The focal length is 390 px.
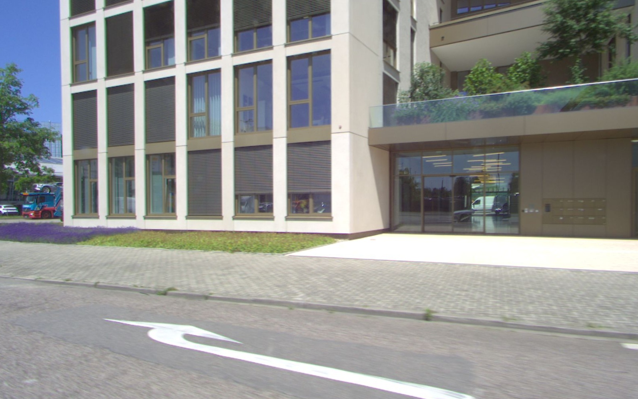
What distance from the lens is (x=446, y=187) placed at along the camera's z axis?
28.6 meters

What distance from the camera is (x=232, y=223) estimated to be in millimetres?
17817

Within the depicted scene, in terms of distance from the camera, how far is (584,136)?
15.7 meters

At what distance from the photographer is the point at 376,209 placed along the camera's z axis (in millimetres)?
17687

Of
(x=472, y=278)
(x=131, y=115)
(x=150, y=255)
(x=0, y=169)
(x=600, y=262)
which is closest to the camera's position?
(x=472, y=278)

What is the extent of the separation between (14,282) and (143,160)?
12235 mm

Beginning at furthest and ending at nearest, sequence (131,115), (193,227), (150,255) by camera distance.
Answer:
(131,115)
(193,227)
(150,255)

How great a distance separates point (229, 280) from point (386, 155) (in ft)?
39.6

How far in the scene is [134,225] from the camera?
19131 mm

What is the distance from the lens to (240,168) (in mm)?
17865

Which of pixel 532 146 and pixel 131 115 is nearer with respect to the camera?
pixel 532 146

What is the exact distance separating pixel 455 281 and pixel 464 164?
1124 cm

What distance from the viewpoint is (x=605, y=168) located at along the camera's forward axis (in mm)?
15424

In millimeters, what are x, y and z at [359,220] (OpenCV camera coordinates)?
(1695, 851, 16244)

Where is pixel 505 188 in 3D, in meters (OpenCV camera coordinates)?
(8.19, -0.46, 17.06)

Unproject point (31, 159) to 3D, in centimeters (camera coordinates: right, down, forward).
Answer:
(-2117, -280, 2958)

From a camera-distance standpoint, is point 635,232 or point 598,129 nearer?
point 598,129

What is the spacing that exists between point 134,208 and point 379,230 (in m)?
13.0

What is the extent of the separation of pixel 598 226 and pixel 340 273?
12576mm

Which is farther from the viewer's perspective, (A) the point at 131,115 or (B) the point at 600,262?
(A) the point at 131,115

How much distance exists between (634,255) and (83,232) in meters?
19.8

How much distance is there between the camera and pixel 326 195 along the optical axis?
54.3 ft

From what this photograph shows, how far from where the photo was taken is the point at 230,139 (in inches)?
705
